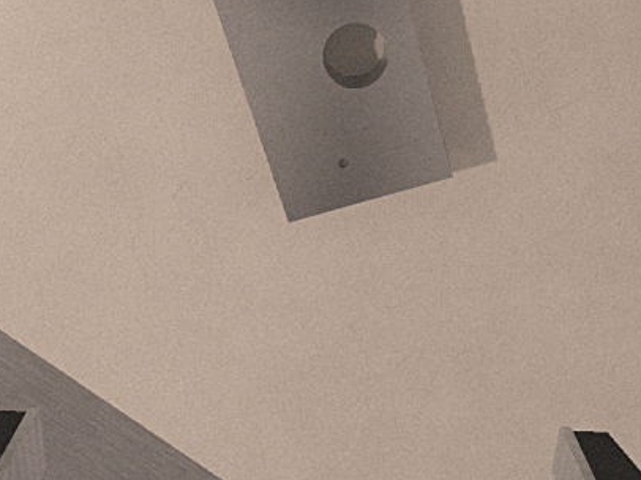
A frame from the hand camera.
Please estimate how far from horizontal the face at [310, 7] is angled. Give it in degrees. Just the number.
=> 0
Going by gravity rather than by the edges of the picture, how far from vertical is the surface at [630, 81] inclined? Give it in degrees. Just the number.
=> 90
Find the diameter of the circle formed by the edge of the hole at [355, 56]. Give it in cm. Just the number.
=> 3.3
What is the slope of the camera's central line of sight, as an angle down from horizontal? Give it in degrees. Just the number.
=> 68
